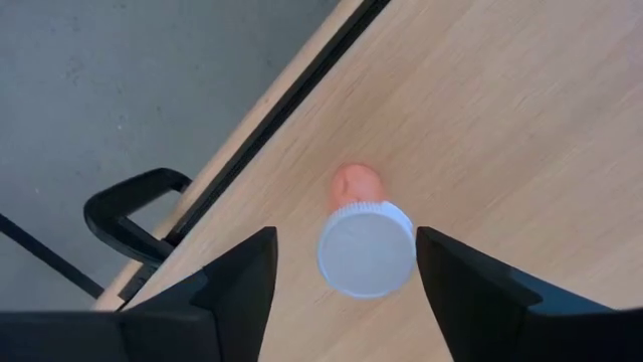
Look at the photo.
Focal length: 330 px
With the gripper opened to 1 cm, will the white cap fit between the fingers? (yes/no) no
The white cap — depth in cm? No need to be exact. 8 cm
